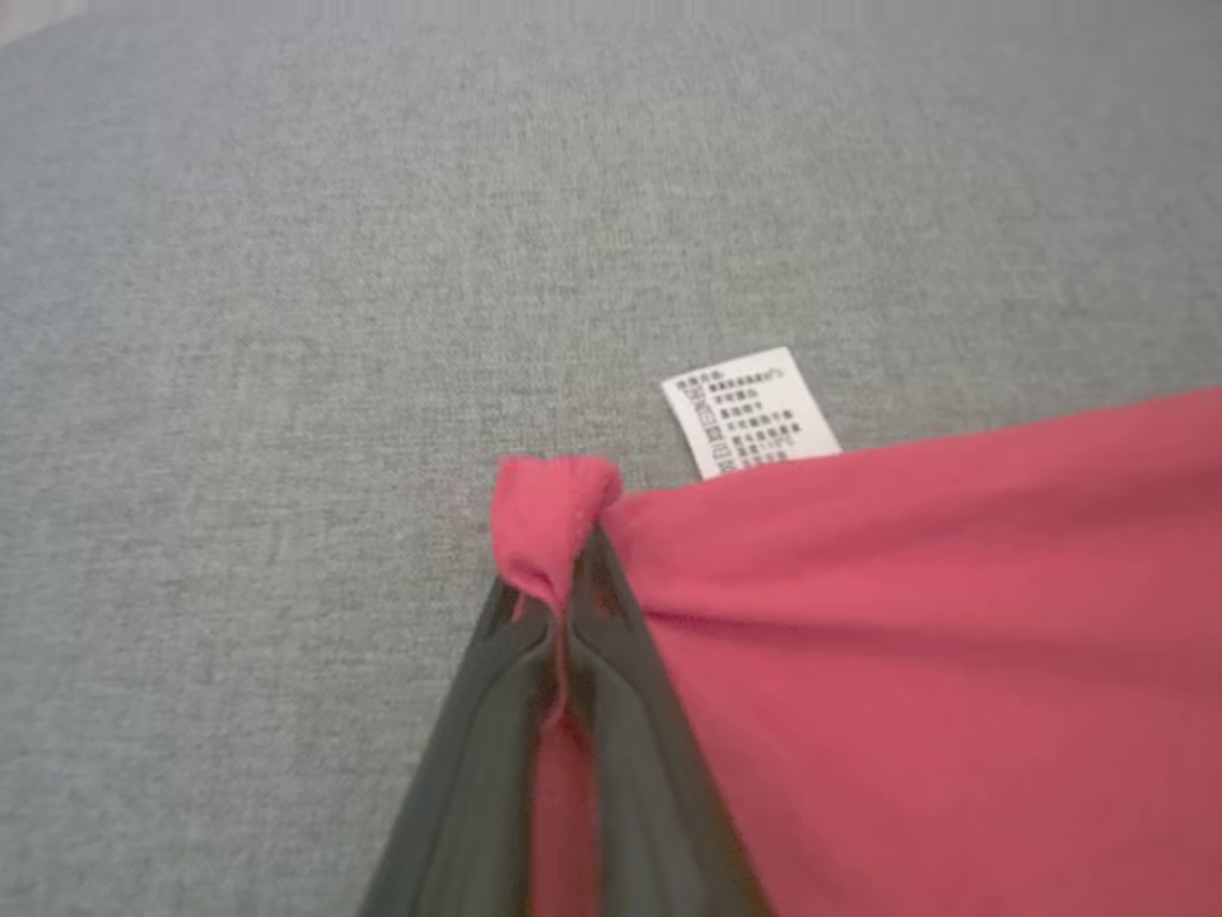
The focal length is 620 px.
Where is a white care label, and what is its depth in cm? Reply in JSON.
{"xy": [749, 410], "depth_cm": 11.3}
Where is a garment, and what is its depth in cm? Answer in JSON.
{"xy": [952, 637], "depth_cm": 9.6}
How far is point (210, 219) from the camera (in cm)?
14.1
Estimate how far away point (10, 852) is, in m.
0.091
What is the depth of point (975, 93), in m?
0.152
